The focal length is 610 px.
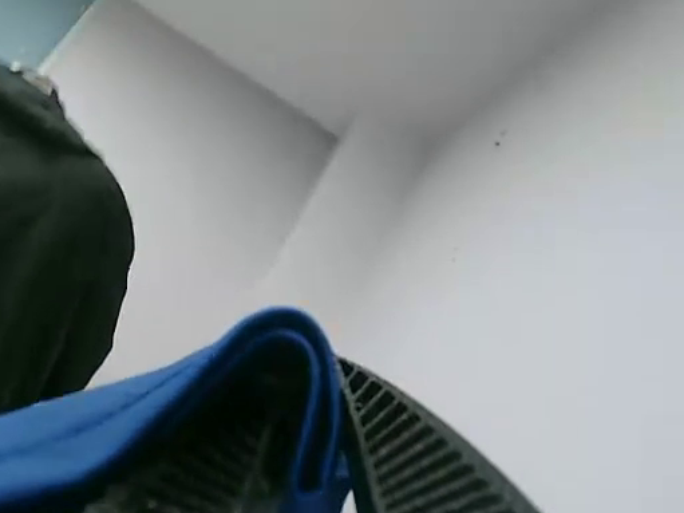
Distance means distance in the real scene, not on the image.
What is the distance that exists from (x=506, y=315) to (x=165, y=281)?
4.007 ft

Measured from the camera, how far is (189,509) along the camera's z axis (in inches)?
3.36

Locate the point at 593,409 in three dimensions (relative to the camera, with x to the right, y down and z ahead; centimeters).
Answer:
(23.3, 14.2, 56.1)

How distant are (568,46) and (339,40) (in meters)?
0.601

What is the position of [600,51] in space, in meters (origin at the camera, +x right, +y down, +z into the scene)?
(0.426, -0.337, 0.999)

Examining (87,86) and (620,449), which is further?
(87,86)

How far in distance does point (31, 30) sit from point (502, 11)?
5.361ft

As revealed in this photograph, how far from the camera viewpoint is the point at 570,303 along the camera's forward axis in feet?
2.243

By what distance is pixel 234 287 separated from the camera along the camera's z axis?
1811 mm

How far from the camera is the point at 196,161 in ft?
6.281

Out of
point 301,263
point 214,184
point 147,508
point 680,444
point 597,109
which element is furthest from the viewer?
point 214,184

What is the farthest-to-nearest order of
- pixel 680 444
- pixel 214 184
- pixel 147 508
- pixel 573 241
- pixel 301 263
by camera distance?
pixel 214 184 > pixel 301 263 > pixel 573 241 > pixel 680 444 > pixel 147 508

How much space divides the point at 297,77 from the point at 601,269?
1285mm

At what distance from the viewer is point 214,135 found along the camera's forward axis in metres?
1.947

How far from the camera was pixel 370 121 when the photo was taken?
5.700ft

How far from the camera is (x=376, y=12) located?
139.4cm

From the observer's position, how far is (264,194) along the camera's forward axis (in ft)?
6.278

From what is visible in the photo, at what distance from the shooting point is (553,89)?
43.34 inches

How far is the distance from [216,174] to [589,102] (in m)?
1.250

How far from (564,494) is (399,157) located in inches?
49.87

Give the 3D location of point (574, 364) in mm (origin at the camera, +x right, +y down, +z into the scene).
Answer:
(239, 111, 620)

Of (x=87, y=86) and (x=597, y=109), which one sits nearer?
(x=597, y=109)
